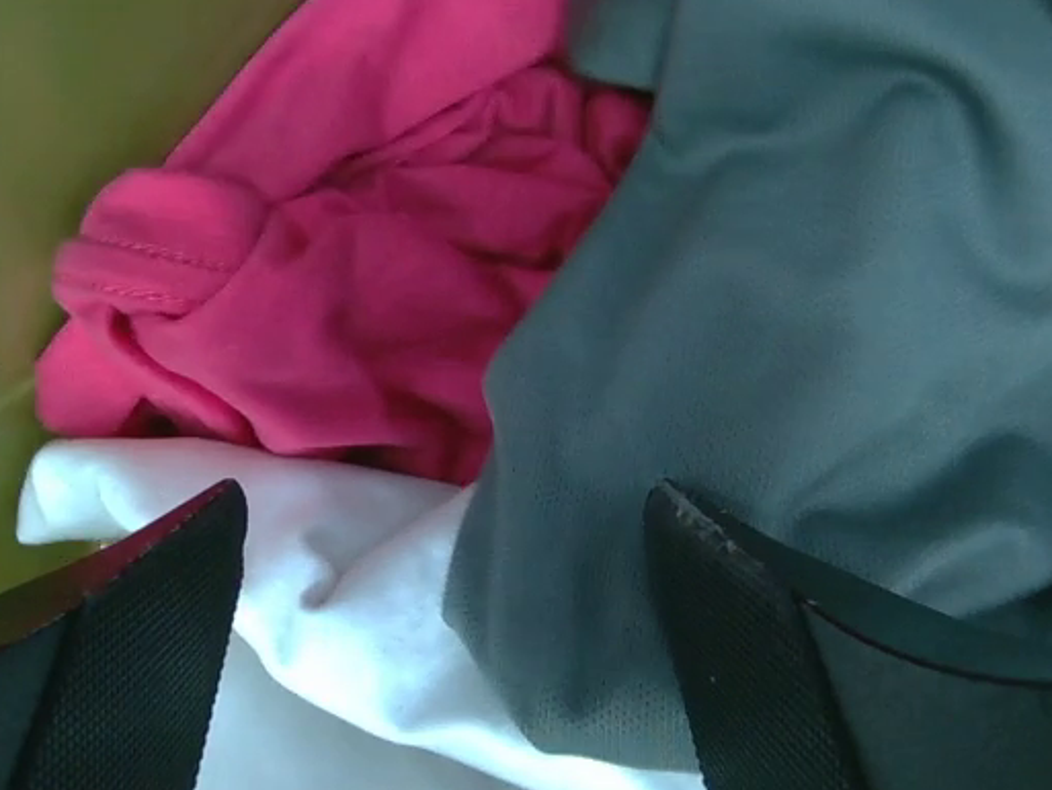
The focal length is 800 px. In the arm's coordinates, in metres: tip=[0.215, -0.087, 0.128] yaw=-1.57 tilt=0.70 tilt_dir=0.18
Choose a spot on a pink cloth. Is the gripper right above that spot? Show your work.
Pink cloth: at (300, 290)
Spot straight below the gripper: (477, 442)
Error right in the image ≈ -0.031 m
Error up in the image ≈ 0.039 m
Image right, in the arm's axes = (cos(yaw), sin(yaw)) = (cos(-1.57), sin(-1.57)) = (0.001, -1.000)
Image up, in the arm's axes = (-sin(yaw), cos(yaw)) = (1.000, 0.001)
Move = error right · image right + error up · image up = -0.031 · (0.001, -1.000) + 0.039 · (1.000, 0.001) = (0.039, 0.031) m
Target = tip + move = (0.215, -0.087) + (0.039, 0.031) = (0.254, -0.056) m
Length of the move = √(0.039² + 0.031²) = 0.050 m
Lined up (within 0.02 m)? 0.050 ≥ 0.02, so no
